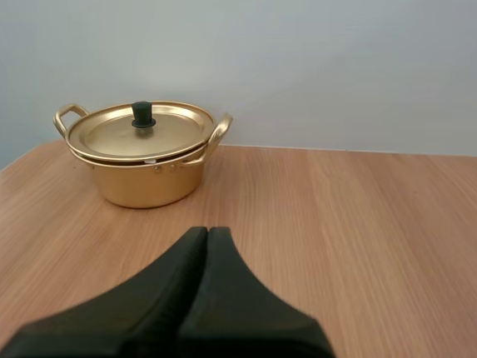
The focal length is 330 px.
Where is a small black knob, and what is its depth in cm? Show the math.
Position in the image: (143, 112)
Edges: (143, 101), (143, 128)
Apparent size = 128 - 101 = 27 px
True size ~ 3.0 cm
Distance from the camera = focal length * true size / apparent size = 330 * 3.0 / 27 = 36.7 cm
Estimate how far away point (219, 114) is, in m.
0.483
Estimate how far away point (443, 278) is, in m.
0.285
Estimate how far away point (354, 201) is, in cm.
38.4
